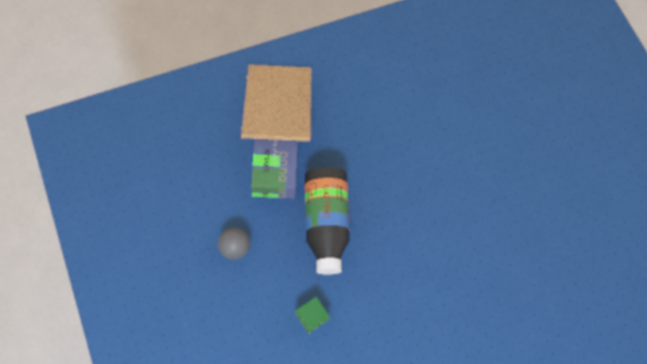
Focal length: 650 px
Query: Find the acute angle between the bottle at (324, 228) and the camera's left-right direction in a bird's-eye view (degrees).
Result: 88
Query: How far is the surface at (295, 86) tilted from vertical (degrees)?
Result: 70
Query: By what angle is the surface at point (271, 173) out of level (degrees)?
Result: 0
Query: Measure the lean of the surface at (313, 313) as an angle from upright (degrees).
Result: 90
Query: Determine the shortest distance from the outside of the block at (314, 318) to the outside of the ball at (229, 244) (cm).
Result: 9.3
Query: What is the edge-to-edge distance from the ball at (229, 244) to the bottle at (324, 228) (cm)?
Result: 7.0
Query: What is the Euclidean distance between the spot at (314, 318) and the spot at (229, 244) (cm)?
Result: 13.5
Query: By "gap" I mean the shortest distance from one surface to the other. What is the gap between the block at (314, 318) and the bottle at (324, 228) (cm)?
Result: 3.1
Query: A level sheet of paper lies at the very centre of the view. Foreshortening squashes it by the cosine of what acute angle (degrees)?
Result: 21
